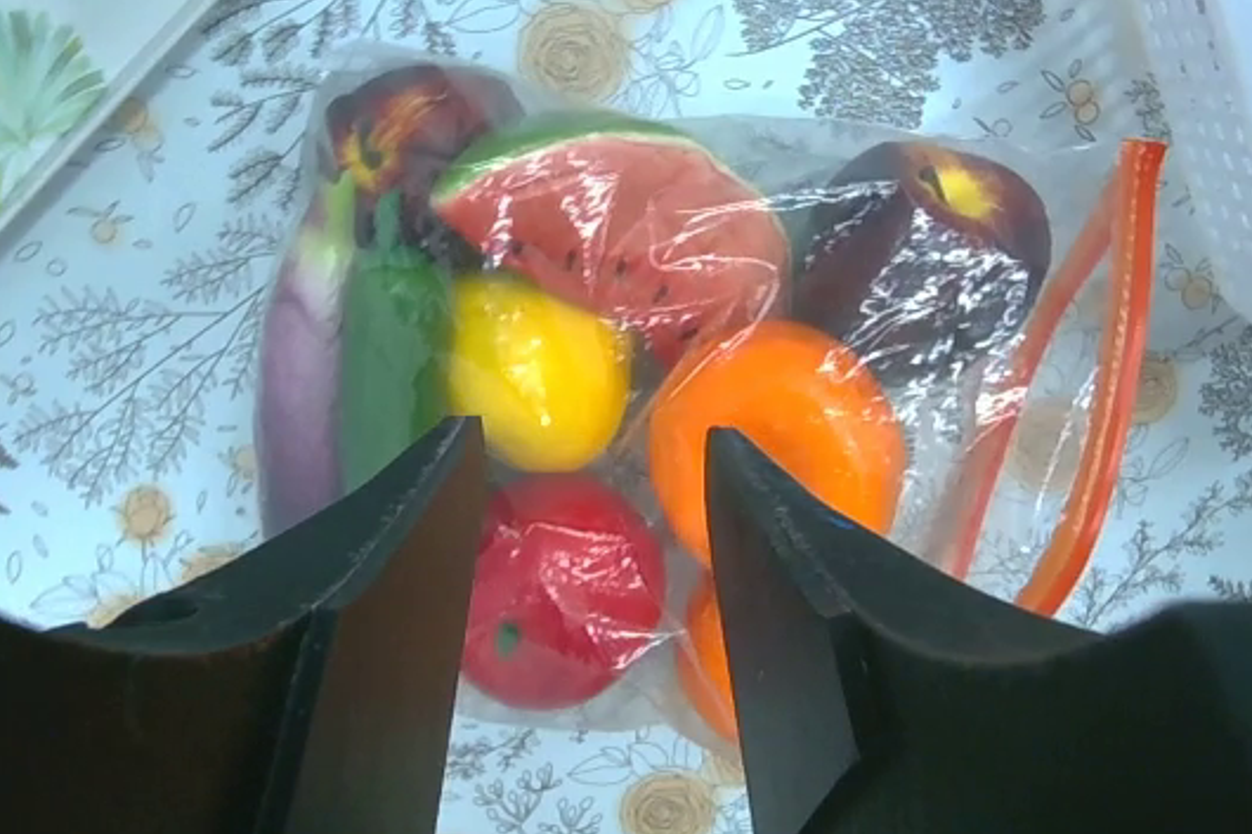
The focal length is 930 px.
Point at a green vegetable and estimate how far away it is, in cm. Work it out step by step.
Pixel: (398, 315)
Edges: (344, 340), (448, 345)
Apparent size = √((448 - 344)² + (345 - 340)²) = 104 px
True size ≈ 2.9 cm
Distance from the camera = focal length × true size / apparent size = 930 × 2.9 / 104 = 25.9 cm
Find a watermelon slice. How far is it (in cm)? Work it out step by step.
Pixel: (608, 209)
Edges: (484, 140), (774, 305)
Apparent size = √((774 - 484)² + (305 - 140)²) = 334 px
True size ≈ 9.6 cm
Distance from the camera = focal length × true size / apparent size = 930 × 9.6 / 334 = 26.7 cm
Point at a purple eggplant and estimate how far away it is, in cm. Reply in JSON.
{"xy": [298, 339], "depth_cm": 26.9}
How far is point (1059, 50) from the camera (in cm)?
33.5
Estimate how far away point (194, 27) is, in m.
0.321
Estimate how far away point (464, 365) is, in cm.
27.4
